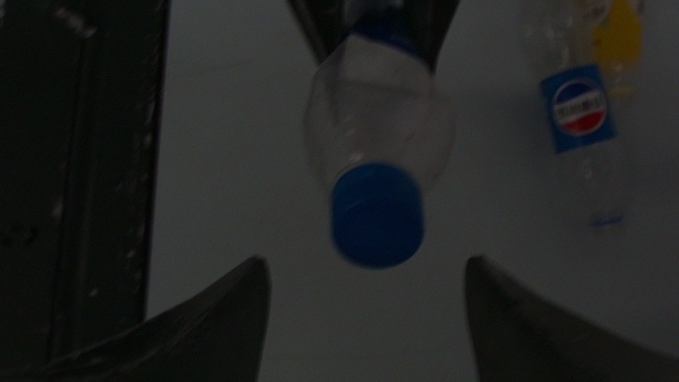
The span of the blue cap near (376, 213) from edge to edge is three centimetres.
